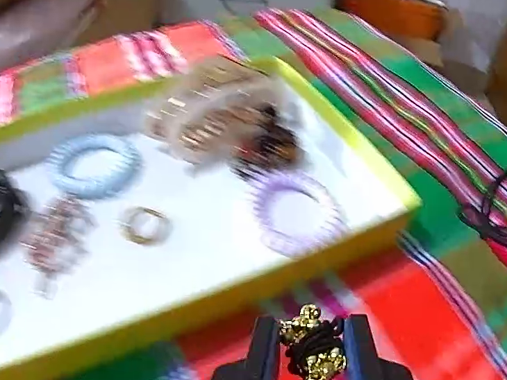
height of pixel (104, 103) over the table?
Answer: roughly 2.2 cm
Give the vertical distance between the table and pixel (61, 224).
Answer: roughly 0.0 cm
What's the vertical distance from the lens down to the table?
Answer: roughly 17.0 cm
